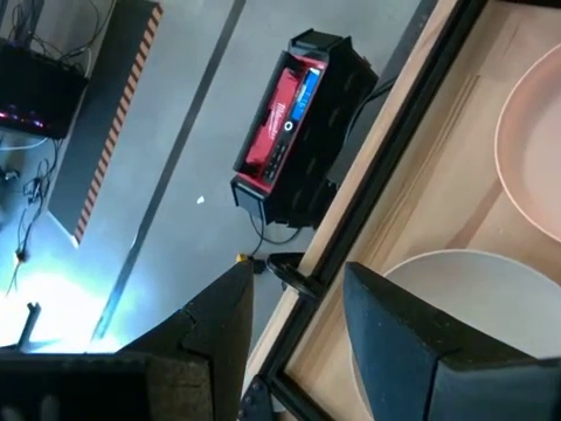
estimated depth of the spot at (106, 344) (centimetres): 207.1
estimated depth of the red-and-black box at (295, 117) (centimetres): 101.9
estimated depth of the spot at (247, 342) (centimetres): 8.9
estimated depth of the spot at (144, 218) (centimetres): 198.9
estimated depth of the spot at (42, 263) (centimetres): 256.4
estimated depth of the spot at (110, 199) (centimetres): 217.8
